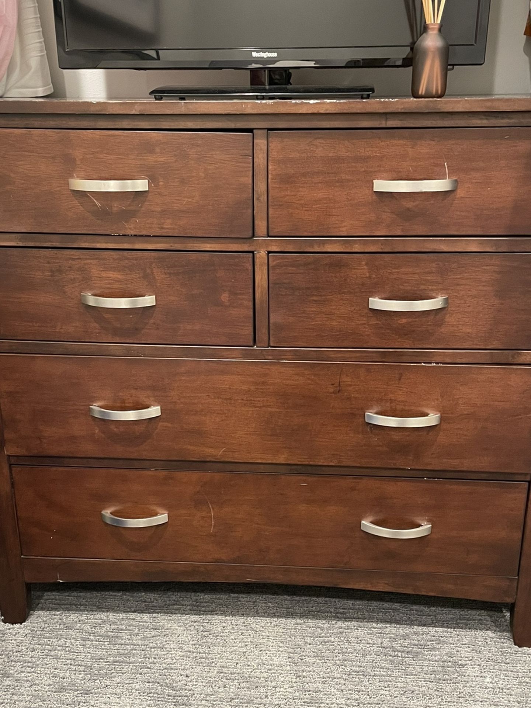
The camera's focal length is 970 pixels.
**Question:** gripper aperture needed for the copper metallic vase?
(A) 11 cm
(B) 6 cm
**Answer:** (B) 6 cm

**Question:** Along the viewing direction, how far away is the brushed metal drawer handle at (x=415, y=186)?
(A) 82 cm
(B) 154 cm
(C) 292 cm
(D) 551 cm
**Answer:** (B) 154 cm

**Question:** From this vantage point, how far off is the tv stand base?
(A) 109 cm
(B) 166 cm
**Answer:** (B) 166 cm

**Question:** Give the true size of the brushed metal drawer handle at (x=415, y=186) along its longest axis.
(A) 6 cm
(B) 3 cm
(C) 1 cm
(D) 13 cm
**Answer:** (D) 13 cm

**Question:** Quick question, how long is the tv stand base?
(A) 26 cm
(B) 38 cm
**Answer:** (B) 38 cm

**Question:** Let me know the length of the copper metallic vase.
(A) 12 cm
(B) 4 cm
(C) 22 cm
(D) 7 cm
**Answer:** (A) 12 cm

